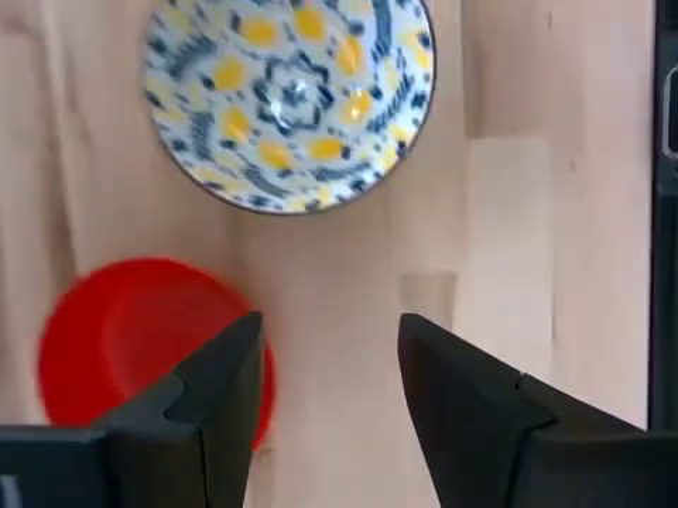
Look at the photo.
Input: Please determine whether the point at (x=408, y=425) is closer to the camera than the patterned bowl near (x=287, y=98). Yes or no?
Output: no
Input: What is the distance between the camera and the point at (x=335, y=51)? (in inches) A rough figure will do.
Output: I'd estimate 9 in.
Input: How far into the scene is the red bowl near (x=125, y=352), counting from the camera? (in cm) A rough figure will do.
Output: The camera is 26 cm from the red bowl near (x=125, y=352).
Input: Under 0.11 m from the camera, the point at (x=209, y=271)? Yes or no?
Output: no
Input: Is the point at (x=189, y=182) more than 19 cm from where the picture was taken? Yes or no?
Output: yes
